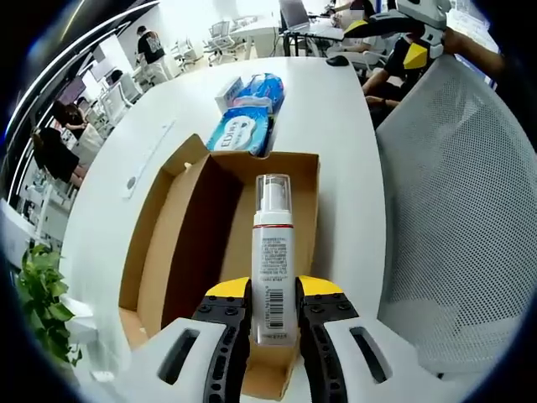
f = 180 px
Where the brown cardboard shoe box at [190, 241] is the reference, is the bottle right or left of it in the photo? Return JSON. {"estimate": "right"}
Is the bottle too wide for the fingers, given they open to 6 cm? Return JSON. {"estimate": false}
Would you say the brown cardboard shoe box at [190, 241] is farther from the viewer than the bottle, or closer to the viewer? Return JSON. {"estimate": "farther"}
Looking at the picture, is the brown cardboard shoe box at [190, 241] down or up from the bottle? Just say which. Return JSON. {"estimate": "up"}
